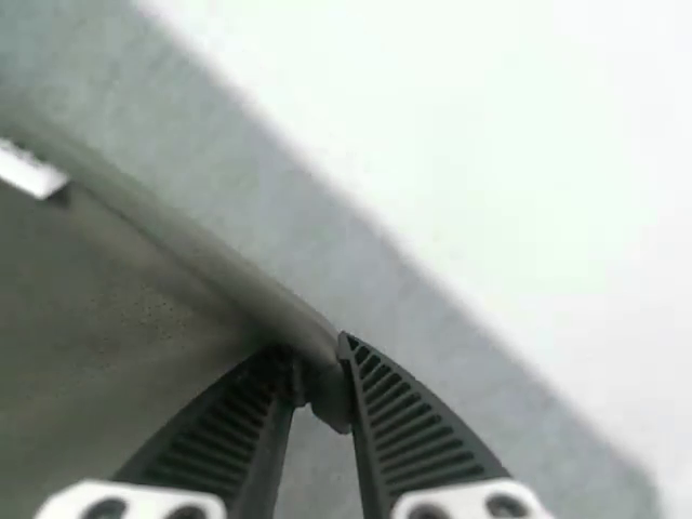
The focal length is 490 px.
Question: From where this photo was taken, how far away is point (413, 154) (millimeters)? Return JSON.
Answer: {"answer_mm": 340}

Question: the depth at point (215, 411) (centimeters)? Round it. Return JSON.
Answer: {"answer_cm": 10}

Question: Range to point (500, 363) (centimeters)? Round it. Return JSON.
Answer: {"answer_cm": 39}

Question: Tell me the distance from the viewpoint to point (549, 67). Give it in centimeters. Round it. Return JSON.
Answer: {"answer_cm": 33}

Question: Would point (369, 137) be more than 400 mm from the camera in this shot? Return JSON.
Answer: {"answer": false}

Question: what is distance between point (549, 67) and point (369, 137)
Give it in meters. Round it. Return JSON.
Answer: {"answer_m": 0.13}

